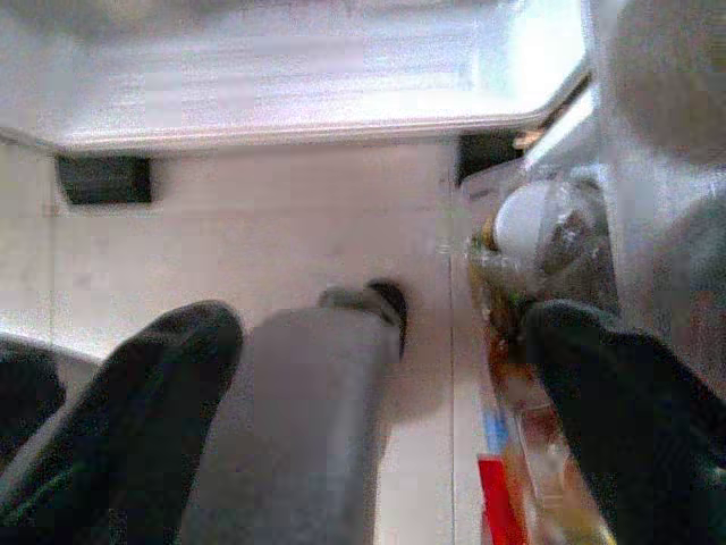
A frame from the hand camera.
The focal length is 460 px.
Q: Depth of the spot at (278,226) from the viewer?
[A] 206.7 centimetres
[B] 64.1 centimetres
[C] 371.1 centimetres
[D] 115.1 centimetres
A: [B]
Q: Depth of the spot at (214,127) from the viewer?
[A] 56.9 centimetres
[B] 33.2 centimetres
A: [A]
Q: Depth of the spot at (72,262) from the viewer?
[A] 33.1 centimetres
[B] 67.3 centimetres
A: [B]
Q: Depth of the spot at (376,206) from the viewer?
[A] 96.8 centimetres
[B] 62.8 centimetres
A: [B]
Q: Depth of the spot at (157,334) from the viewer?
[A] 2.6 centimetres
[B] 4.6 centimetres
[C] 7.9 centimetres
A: [C]
